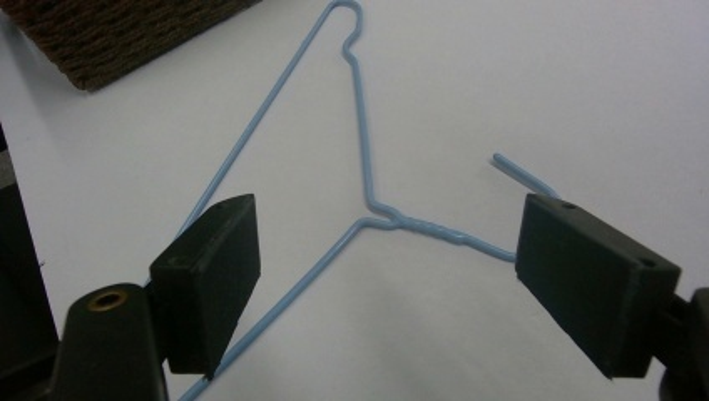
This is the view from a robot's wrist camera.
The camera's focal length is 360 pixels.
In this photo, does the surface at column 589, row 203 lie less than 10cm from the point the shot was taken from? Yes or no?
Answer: No
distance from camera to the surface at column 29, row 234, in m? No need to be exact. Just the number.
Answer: 0.24
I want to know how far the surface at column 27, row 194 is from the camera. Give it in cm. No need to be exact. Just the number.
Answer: 25
